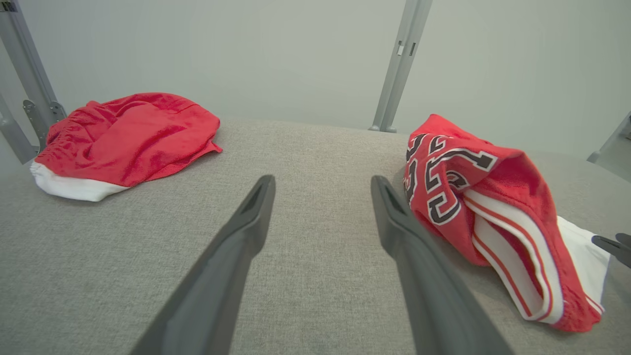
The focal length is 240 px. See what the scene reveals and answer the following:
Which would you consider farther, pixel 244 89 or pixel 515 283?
pixel 244 89

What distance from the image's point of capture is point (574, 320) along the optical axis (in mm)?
164

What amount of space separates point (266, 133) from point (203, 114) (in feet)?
0.31

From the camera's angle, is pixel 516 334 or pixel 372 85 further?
pixel 372 85

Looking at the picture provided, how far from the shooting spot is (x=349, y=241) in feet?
0.73

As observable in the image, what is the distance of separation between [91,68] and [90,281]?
0.68 meters

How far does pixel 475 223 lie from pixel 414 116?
61.2 centimetres

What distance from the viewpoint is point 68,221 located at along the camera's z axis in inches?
7.84

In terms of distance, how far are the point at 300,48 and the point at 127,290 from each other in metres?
0.64

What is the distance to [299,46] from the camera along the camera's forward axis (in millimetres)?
642

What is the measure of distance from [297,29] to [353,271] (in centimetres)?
61.8

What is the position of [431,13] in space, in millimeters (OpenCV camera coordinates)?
(286, -389, 583)

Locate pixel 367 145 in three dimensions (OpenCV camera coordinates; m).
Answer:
(0.080, -0.039, 0.377)

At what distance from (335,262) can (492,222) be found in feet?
0.43

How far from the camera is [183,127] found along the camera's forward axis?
322mm

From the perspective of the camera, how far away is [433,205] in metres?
0.20

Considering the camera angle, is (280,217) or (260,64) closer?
(280,217)

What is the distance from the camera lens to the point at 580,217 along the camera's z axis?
0.30 m

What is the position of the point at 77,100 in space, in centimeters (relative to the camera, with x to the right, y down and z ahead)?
(-65.1, -18.9, 62.4)

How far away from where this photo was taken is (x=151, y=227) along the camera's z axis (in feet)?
0.67

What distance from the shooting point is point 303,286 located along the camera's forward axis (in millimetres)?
184
